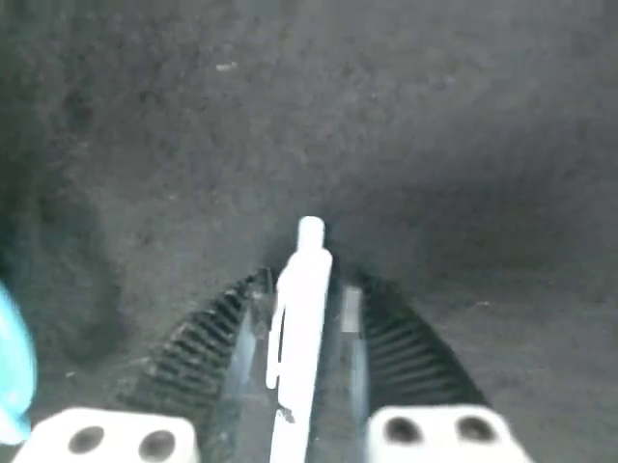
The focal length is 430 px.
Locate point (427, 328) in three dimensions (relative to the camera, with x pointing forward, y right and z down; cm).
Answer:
(10.2, 2.6, 2.3)

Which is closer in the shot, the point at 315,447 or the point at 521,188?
the point at 521,188

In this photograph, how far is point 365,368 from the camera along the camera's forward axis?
9.5 cm

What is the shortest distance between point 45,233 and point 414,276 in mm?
100

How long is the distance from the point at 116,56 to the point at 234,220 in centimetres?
4.4

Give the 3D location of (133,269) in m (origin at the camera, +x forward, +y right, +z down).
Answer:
(0.124, -0.052, 0.011)

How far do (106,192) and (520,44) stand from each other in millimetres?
99

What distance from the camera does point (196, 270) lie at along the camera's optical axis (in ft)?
0.396

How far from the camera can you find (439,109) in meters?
0.092

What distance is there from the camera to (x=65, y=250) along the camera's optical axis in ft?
0.398

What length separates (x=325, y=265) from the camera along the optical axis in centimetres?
11.5

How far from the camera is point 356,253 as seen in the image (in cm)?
11.4

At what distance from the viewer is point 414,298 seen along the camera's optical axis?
0.396 feet

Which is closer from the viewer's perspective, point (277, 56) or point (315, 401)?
point (277, 56)

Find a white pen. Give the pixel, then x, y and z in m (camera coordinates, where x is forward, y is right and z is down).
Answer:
[296,329], at (0.122, -0.005, 0.027)

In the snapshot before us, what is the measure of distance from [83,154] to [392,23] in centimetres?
7.6

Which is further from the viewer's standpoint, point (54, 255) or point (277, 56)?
point (54, 255)

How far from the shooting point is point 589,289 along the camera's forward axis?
0.378 ft
